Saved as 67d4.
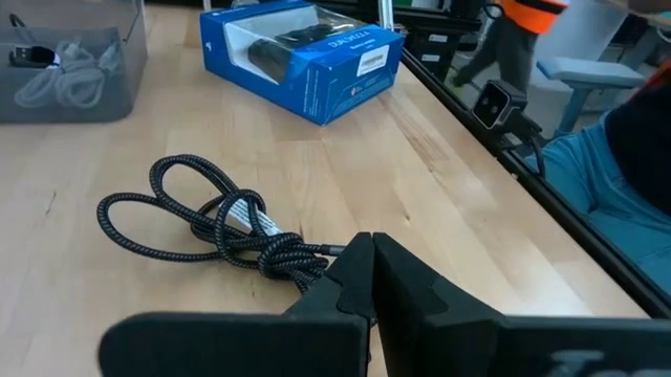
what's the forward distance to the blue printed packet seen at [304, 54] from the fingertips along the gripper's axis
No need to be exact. Something like 0.27 meters.
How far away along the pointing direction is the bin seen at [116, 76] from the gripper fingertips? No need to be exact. 0.21 meters along the approach axis.
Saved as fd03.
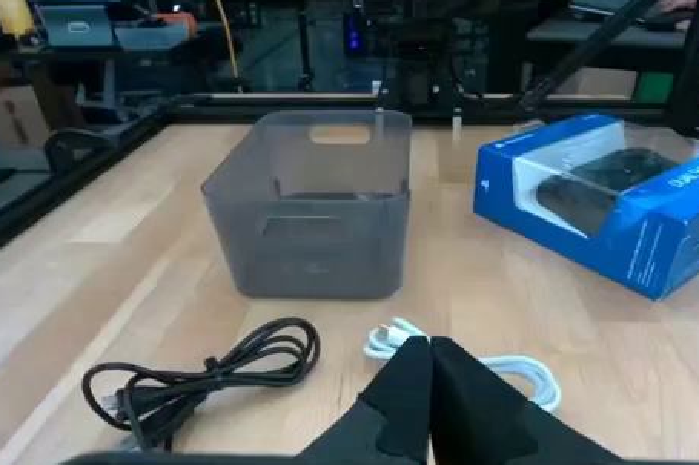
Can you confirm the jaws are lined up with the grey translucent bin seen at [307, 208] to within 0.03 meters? nope
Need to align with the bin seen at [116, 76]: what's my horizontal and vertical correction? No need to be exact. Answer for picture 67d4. 0.21 meters to the left and 0.05 meters up, roughly.
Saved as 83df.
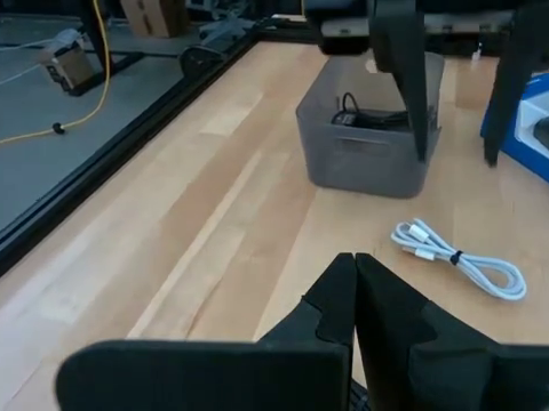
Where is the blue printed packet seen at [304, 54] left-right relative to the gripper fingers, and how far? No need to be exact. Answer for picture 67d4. 0.05 meters to the left to line up with the blue printed packet seen at [304, 54].
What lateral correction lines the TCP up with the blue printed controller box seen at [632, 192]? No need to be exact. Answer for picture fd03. Roughly 0.17 meters to the right.
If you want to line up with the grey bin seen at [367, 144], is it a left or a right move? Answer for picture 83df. Right, judging by the image.
